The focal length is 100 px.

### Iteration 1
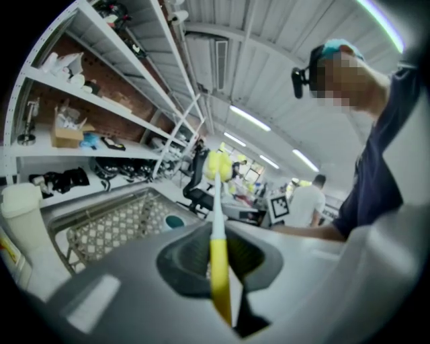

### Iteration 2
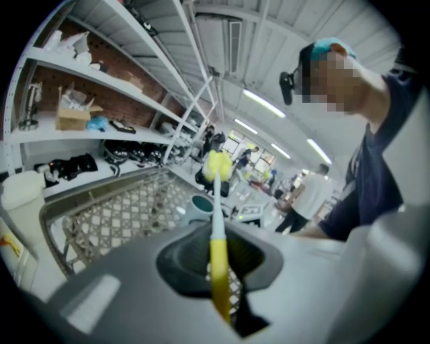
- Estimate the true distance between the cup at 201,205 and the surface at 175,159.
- ~2.10 metres.
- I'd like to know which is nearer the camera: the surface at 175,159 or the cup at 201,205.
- The cup at 201,205.
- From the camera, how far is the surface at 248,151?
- ~3.09 metres.
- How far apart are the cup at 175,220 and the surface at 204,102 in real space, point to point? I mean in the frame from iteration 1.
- ~3.44 metres.
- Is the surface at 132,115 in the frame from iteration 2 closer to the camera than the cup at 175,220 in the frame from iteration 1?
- Nope.
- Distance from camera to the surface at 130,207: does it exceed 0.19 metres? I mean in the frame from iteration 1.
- Yep.
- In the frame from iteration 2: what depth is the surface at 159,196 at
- ~0.39 metres.
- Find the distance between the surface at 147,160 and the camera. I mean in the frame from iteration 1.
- ~1.79 metres.
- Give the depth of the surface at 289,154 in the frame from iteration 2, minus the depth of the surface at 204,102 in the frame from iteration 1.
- 1.78 metres.
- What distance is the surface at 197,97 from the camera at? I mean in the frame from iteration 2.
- ~1.53 metres.
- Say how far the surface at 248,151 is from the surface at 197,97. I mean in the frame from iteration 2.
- ~2.16 metres.
